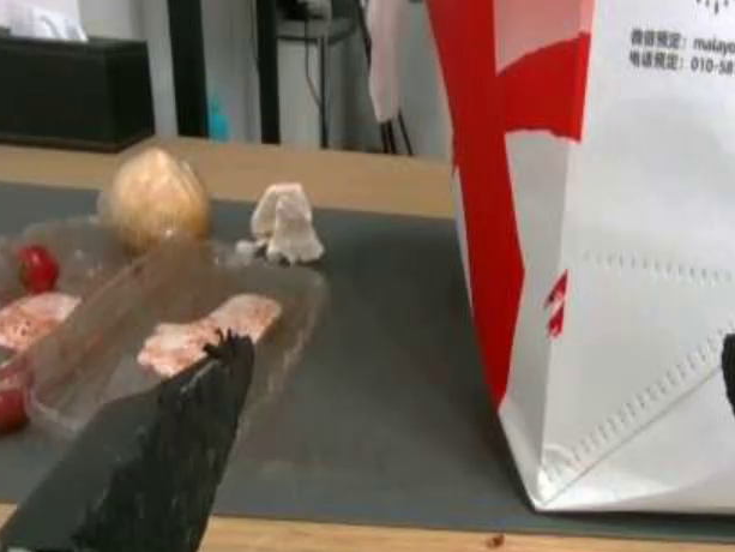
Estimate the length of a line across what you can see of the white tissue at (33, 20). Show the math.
Actual size ≈ 8.9 cm
Opposite edges: (8, 18), (79, 24)
Size in pixels = √((79 - 8)² + (24 - 18)²) = 71 px
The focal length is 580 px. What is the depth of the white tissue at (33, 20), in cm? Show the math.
Distance from the camera = focal length × actual size / size in pixels = 580 × 8.9 / 71 = 72.7 cm
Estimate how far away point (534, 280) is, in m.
0.268
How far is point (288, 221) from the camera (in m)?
0.481
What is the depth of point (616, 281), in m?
0.257
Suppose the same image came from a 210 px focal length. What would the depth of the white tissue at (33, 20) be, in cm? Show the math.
Distance from the camera = focal length × actual size / size in pixels = 210 × 8.9 / 71 = 26.3 cm
